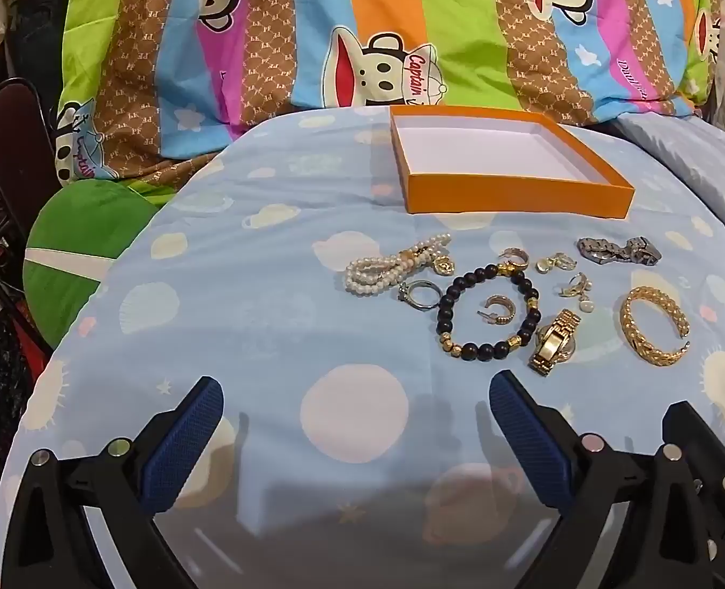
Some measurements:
**Question:** Which is nearer to the camera, would you say: the open orange box at (515, 194) or the gold watch at (555, 342)? Reply in plain English.
**Answer:** The gold watch is nearer the lens.

**Question:** Which of these two is further from the camera: the light blue bedsheet at (247, 307), the striped cartoon-monkey blanket at (300, 39)? Reply in plain English.
**Answer:** The striped cartoon-monkey blanket.

**Question:** How far off is the point at (114, 269) from whoever took this picture? Reply in plain English.
**Answer:** About 21.9 centimetres.

**Question:** Depth to the point at (360, 349), please. Reply in plain English.
**Answer:** Looks like 16.1 centimetres.

**Question:** What depth would a depth sensor at the camera report for the point at (163, 135)? Reply in plain English.
**Answer:** 46.5 centimetres, roughly.

**Question:** Which has the larger distance to the camera, the point at (540, 256) or the point at (612, 173)? Reply in plain English.
**Answer:** Farther: the point at (612, 173)

**Question:** From this vantage point, how far off is the point at (233, 16)? Reply in plain English.
**Answer:** Somewhere near 46.4 centimetres.

